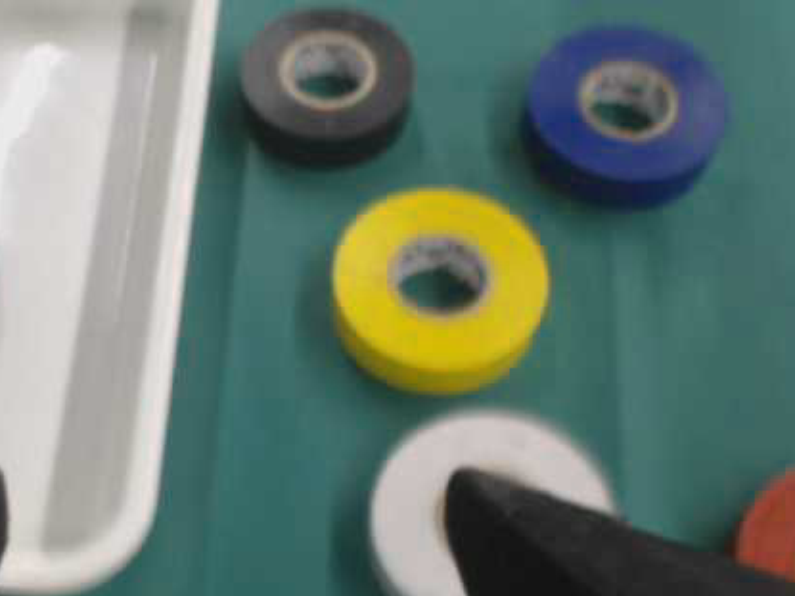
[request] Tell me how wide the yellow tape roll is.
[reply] 7.3 centimeters
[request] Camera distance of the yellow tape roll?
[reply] 41.7 centimeters
